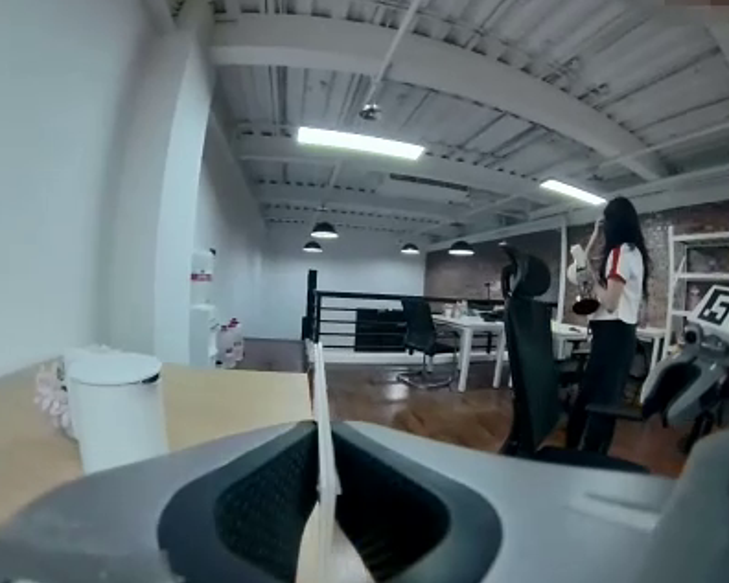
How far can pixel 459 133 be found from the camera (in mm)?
2892

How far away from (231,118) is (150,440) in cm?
326.4

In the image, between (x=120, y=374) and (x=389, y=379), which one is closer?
(x=120, y=374)

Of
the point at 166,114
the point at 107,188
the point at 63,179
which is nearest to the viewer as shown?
the point at 63,179

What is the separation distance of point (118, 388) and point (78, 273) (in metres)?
0.995

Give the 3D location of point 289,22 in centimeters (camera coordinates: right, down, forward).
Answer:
(-41.9, -182.6, 136.4)

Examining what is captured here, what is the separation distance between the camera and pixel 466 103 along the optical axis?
2.329 meters

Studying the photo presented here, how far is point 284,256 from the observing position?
14.135 ft

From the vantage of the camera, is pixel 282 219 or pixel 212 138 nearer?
pixel 212 138

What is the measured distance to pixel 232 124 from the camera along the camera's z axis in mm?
2595

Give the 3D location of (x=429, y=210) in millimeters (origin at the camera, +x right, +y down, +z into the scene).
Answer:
(1112, -1335, 4570)

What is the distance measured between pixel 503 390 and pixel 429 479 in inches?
135.87

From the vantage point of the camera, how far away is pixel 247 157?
2979mm

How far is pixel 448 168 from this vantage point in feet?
11.718

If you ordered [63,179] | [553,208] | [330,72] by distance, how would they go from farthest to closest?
[553,208]
[330,72]
[63,179]

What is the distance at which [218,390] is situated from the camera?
71.8 centimetres

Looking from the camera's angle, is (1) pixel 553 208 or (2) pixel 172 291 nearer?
(2) pixel 172 291

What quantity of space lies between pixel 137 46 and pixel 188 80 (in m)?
0.339

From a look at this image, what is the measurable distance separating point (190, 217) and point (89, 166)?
0.735 metres

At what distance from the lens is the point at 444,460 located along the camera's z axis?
2.97 inches

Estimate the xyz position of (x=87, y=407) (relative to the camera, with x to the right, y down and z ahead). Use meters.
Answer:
(-0.303, 0.140, 0.207)

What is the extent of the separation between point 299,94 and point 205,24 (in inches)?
50.08

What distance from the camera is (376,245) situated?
15.442ft
